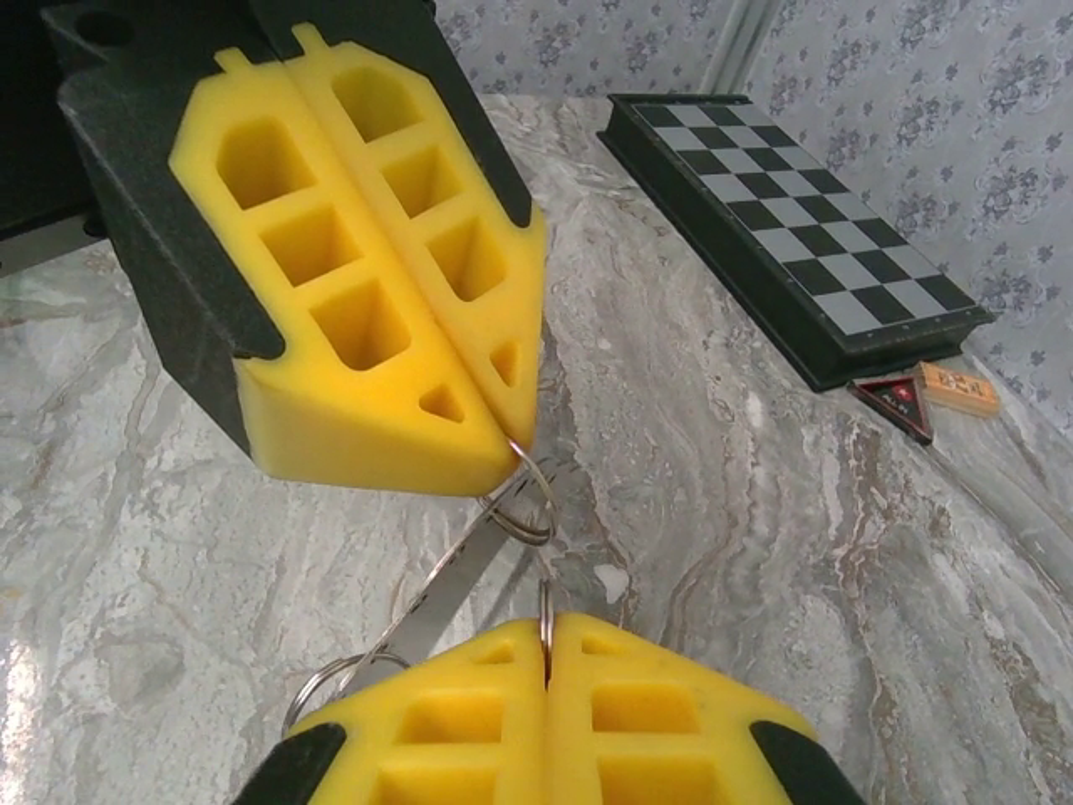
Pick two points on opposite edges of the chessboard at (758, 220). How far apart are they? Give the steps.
Actual size ≈ 36.6 cm
Edge pixels: (622, 95), (914, 363)
Apparent size = √((914 - 622)² + (363 - 95)²) = 396 px
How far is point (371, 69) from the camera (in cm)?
9.1
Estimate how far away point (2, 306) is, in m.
0.374
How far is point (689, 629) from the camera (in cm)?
34.0
